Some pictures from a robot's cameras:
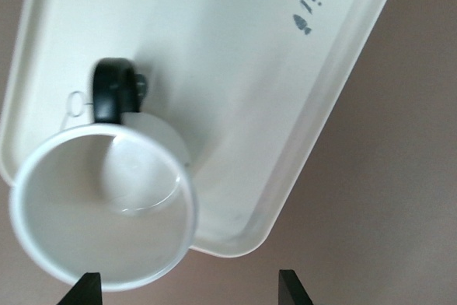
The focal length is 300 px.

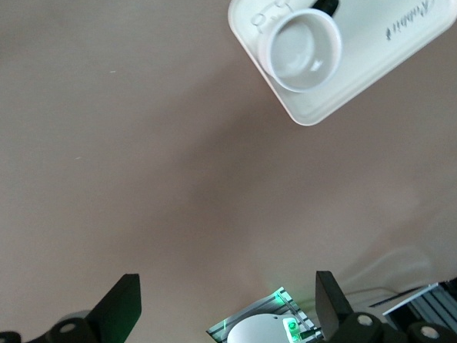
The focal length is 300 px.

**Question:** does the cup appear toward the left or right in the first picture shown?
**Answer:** left

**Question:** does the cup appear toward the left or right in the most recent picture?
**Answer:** right

